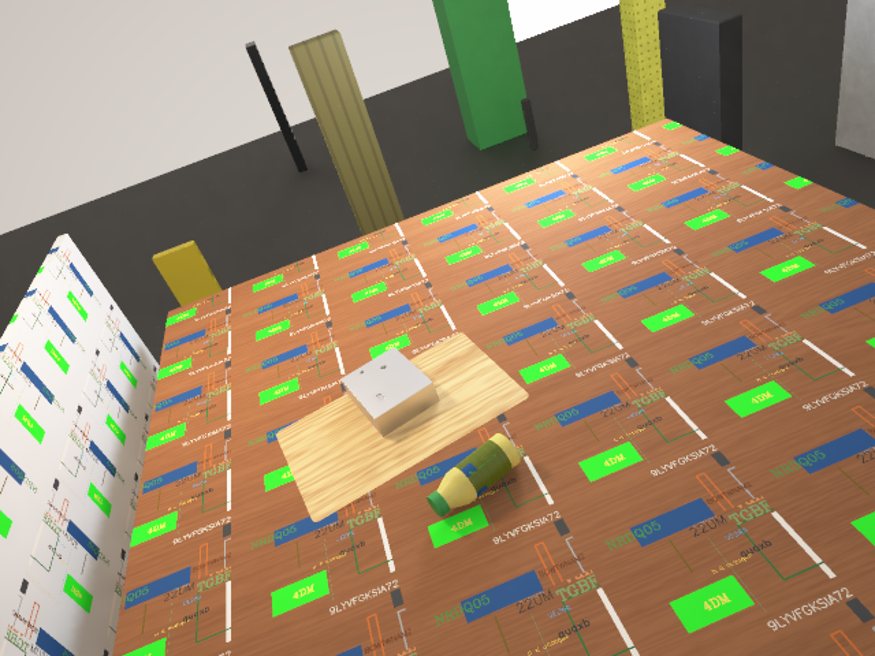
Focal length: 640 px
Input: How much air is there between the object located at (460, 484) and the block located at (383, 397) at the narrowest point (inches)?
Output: 5.8 in.
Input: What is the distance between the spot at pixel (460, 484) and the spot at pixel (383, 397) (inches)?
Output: 8.8 in.
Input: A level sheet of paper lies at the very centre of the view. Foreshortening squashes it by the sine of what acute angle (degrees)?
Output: 35°.
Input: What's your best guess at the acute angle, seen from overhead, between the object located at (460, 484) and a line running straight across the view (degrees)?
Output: 36°.
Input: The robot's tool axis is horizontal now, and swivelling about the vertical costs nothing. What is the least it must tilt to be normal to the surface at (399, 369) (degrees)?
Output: 90°.
